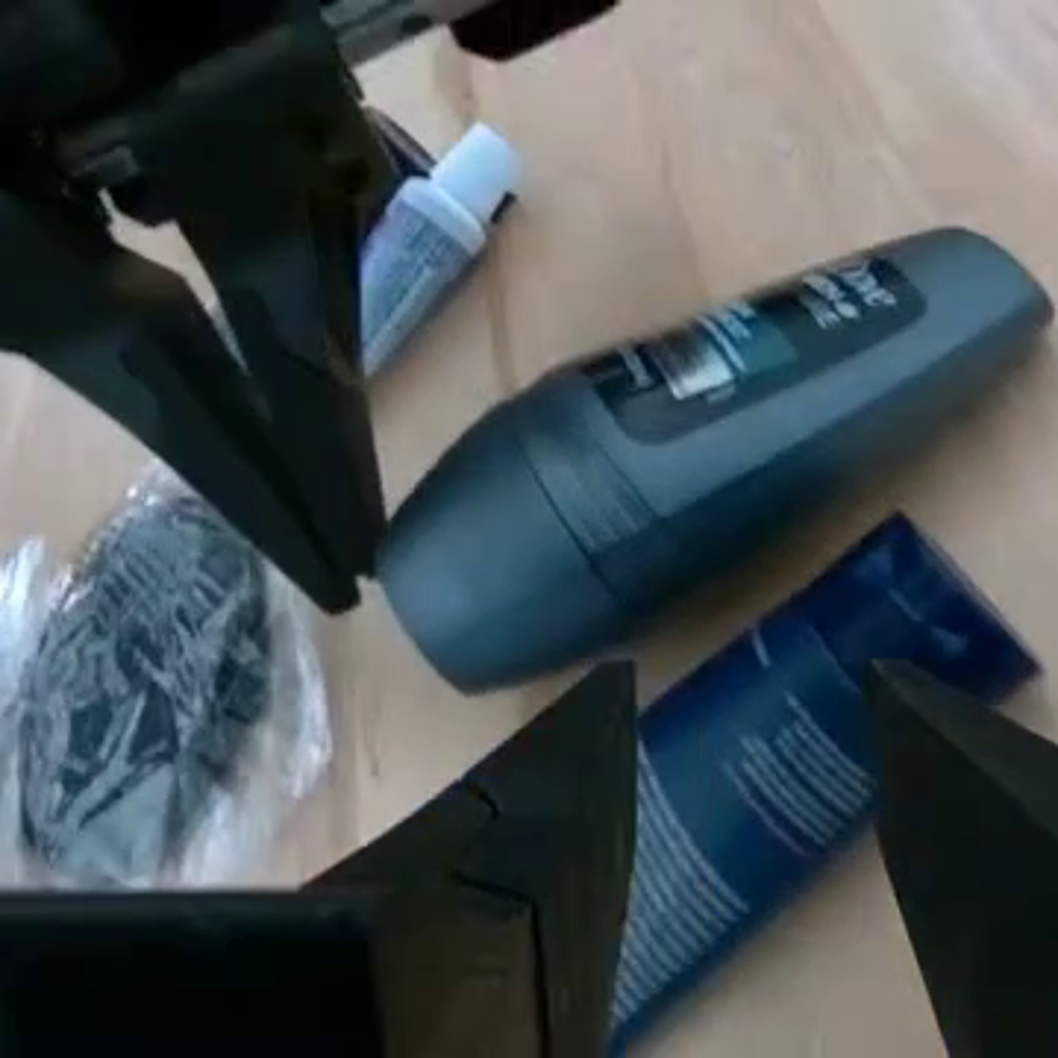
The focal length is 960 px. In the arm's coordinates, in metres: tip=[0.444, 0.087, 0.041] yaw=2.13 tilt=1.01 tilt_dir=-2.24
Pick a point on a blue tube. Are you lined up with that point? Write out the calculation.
Blue tube: pixel (783, 739)
Spot straight below the gripper: (804, 742)
Offset right in the image: about -0.003 m
Offset up in the image: about 0.001 m
Image right, in the arm's axes = (cos(yaw), sin(yaw)) = (cos(2.13), sin(2.13)) = (-0.531, 0.848)
Image up, in the arm's axes = (-sin(yaw), cos(yaw)) = (-0.848, -0.531)
Move = offset right * image right + offset up * image up = -0.003 * (-0.531, 0.848) + 0.001 * (-0.848, -0.531) = (0.001, -0.003) m
New position = tip + move = (0.444, 0.087) + (0.001, -0.003) = (0.445, 0.084) m
Distance to move = sqrt(0.001^2 + (-0.003)^2) = 0.003 m
Lined up (within 0.02 m)? 0.003 < 0.02, so yes
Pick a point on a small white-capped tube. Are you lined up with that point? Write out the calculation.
Small white-capped tube: pixel (430, 236)
Spot straight below the gripper: (804, 742)
Offset right in the image: about -0.082 m
Offset up in the image: about 0.138 m
Image right, in the arm's axes = (cos(yaw), sin(yaw)) = (cos(2.13), sin(2.13)) = (-0.531, 0.848)
Image up, in the arm's axes = (-sin(yaw), cos(yaw)) = (-0.848, -0.531)
Move = offset right * image right + offset up * image up = -0.082 * (-0.531, 0.848) + 0.138 * (-0.848, -0.531) = (-0.073, -0.143) m
New position = tip + move = (0.444, 0.087) + (-0.073, -0.143) = (0.371, -0.056) m
Distance to move = sqrt((-0.073)^2 + (-0.143)^2) = 0.161 m
Lined up (within 0.02 m)? 0.161 >= 0.02, so no
